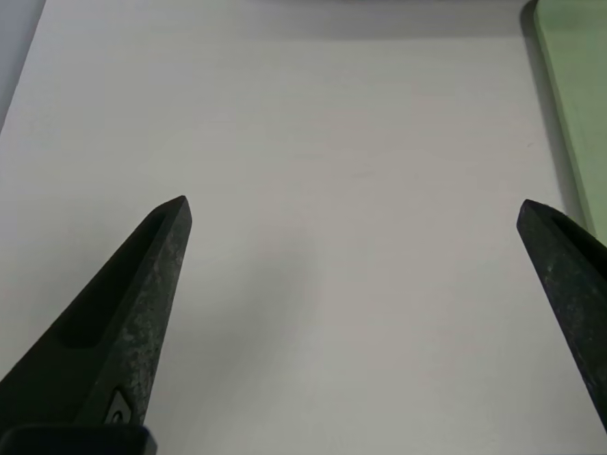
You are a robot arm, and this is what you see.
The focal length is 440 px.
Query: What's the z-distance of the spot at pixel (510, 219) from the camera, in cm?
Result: 29.3 cm.
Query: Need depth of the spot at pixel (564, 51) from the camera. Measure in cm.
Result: 34.4 cm.
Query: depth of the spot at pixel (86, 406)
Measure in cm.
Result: 6.6 cm.
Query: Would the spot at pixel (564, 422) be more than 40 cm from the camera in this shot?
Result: No.
